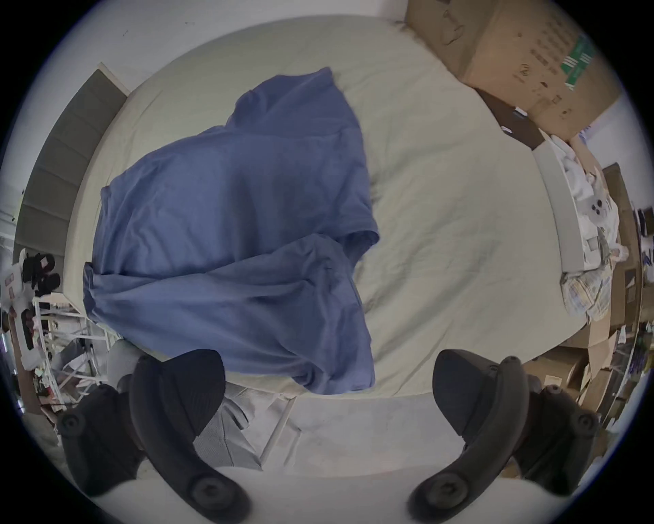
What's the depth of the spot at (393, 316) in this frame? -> approximately 0.201 metres
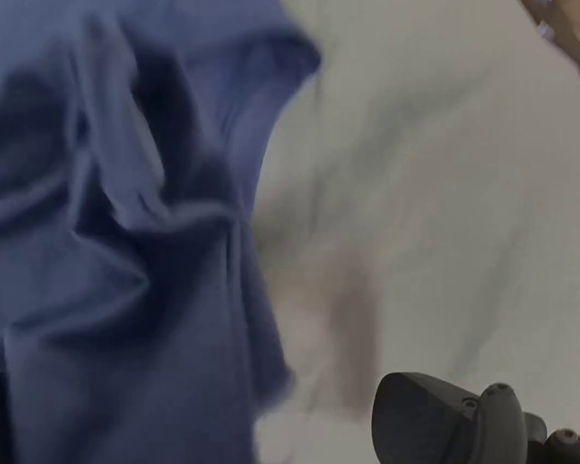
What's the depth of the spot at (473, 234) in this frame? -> approximately 0.112 metres
